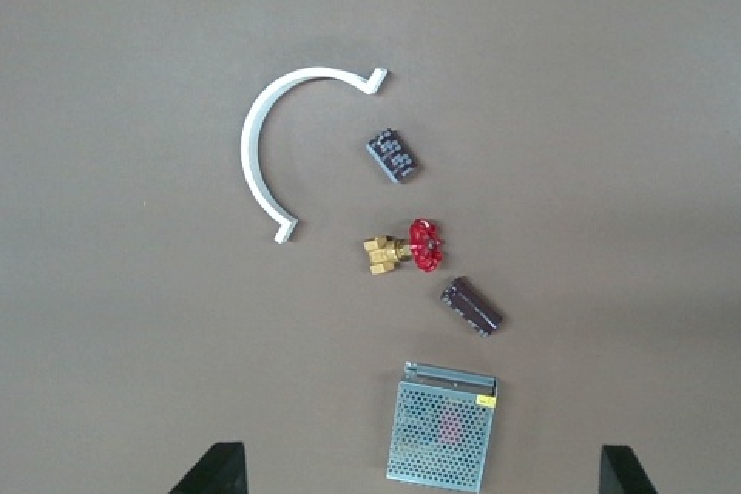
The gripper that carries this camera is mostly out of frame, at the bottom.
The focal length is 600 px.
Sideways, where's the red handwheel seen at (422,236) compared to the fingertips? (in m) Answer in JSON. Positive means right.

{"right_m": -0.026}

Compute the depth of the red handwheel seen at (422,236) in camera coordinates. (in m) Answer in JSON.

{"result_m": 0.566}

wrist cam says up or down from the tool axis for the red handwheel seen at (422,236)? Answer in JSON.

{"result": "up"}

